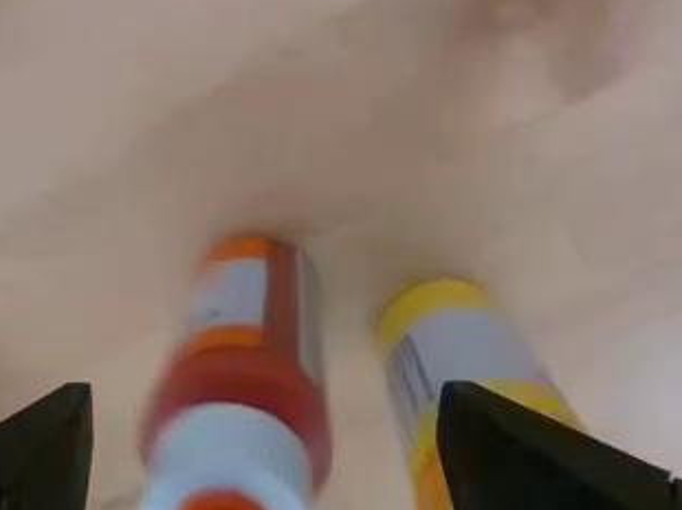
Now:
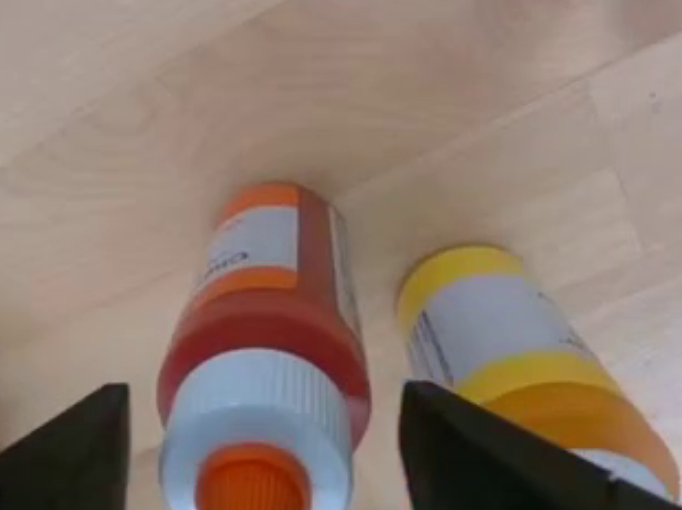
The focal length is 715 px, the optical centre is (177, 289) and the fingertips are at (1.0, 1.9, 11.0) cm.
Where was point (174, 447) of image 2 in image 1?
[154, 491]
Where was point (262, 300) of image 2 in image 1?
[231, 357]
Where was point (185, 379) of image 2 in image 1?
[164, 429]
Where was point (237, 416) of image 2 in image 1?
[209, 465]
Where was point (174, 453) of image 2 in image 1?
[154, 497]
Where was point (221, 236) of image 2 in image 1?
[198, 289]
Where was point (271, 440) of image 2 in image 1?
[238, 488]
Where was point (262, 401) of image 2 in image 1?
[230, 452]
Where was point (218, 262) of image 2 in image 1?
[194, 318]
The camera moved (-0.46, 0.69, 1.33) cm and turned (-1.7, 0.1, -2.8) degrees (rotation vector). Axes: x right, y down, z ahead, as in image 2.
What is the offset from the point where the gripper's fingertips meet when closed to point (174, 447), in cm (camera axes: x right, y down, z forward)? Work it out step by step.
In image 1: (154, 491)
Lens distortion: small
Without the rotation = (154, 491) rotated by (1.7, -0.1, 2.8) degrees = (144, 467)
Shift in x = 144 - 174 = -30 px
Pixels from centre = 144 - 177 = -33 px
Depth = (focal length × move right - pixels from centre × move ahead) / shift = (715 × (-0.46) - (-33) × 1.33) / (-30) = (-328.9 - (-43.89)) / (-30) = -285.01 / (-30) = 9.5 cm
Right of the camera = (x - centre x) × depth / focal length = (174 - 177) × 9.5 / 715 = 0.0 cm
Down from the camera = (y - centre y) × depth / focal length = (447 - 289) × 9.5 / 715 = 2.1 cm
From the fingertips = (right, down, depth) - fingertips = (0.0, 2.1, 9.5) - (1.0, 1.9, 11.0) = (-1.0, 0.2, -1.5) cm
If I closed now, would that point be between the fingertips? yes
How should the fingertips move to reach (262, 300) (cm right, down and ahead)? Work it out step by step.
In image 1: (231, 357)
Lens distortion: small
Without the rotation = (231, 357) rotated by (1.7, -0.1, 2.8) degrees = (227, 338)
Shift in y = 338 - 300 = 38 px
Pixels from centre = 338 - 289 = 49 px
Depth = (focal length × move down - pixels from centre × move ahead) / shift = (715 × 0.69 - 49 × 1.33) / 38 = (493.35 - 65.17) / 38 = 428.18 / 38 = 11.3 cm
Right of the camera = (x - centre x) × depth / focal length = (262 - 177) × 11.3 / 715 = 1.3 cm
Down from the camera = (y - centre y) × depth / focal length = (300 - 289) × 11.3 / 715 = 0.2 cm
From the fingertips = (right, down, depth) - fingertips = (1.3, 0.2, 11.3) - (1.0, 1.9, 11.0) = (0.3, -1.7, 0.3) cm
If I closed now, would that point be between the fingertips? maybe
